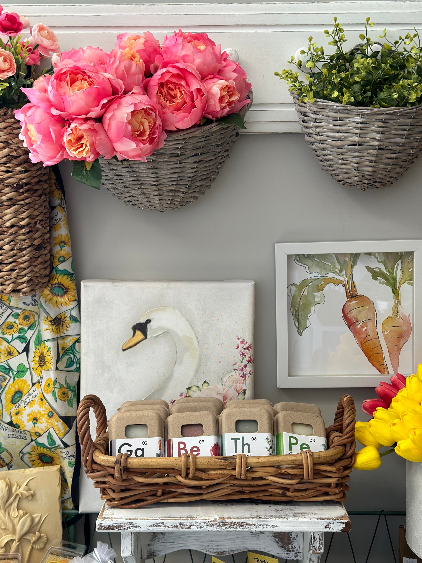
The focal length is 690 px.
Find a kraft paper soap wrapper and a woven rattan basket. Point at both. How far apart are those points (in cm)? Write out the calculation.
Kraft paper soap wrapper: pixel (135, 419), depth ≈ 94.0 cm
Woven rattan basket: pixel (219, 471), depth ≈ 90.1 cm
Offset in the image plane ≈ 12.8 cm
Depth offset = 94.0 - 90.1 = 3.9 cm
Total distance = √(offset in the image plane² + depth offset²) = √(12.8² + 3.9²) = 13.4 cm
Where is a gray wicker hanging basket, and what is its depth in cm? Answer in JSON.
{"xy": [173, 168], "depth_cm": 103.0}
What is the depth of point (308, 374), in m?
1.167
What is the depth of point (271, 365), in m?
1.178
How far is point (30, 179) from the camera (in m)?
1.030
